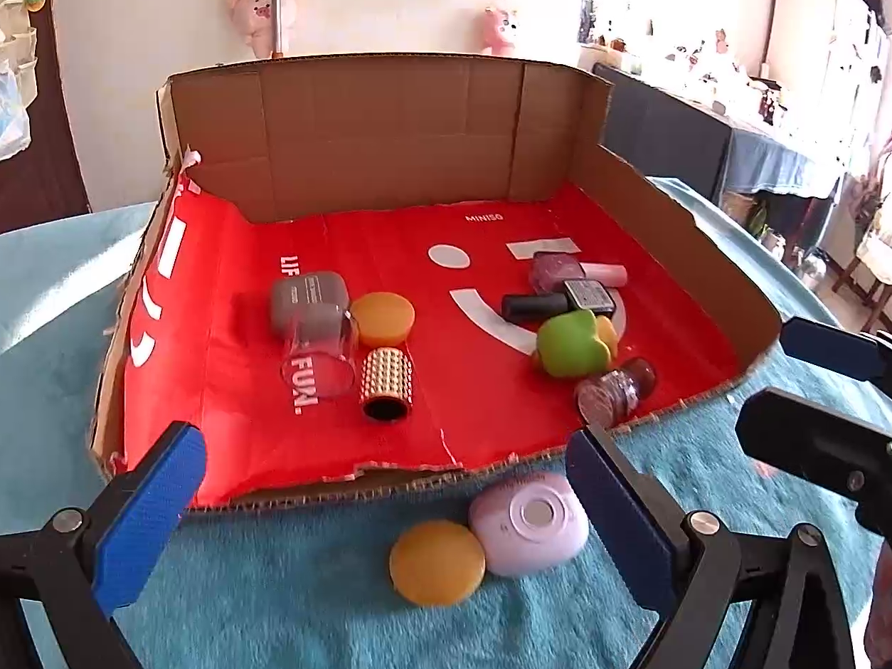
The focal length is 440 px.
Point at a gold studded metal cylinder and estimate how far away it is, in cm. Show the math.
Pixel: (388, 373)
Edge pixels: (386, 347), (386, 421)
Span in the image = 421 - 347 = 74 px
Actual span: about 3.7 cm
Depth = focal length * actual span / span in the image = 440 * 3.7 / 74 = 22.0 cm
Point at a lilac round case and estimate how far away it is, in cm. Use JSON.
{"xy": [531, 524], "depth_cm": 15.6}
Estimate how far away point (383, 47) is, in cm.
119.9
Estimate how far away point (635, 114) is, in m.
1.207
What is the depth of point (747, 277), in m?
0.209
